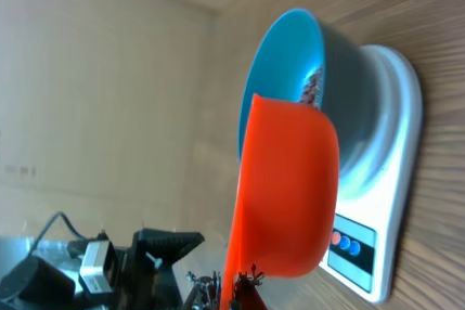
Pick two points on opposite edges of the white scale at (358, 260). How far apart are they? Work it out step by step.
Physical size ≈ 20.9 cm
Opposite edges: (352, 290), (398, 52)
Apparent size = √((398 - 352)² + (290 - 52)²) = 242 px
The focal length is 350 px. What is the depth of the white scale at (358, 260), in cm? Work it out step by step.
Depth = focal length × physical size / apparent size = 350 × 20.9 / 242 = 30.2 cm
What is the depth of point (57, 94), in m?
0.937
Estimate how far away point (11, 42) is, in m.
0.869
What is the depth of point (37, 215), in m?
0.994
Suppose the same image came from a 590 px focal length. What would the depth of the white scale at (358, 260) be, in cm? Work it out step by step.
Depth = focal length × physical size / apparent size = 590 × 20.9 / 242 = 51.0 cm
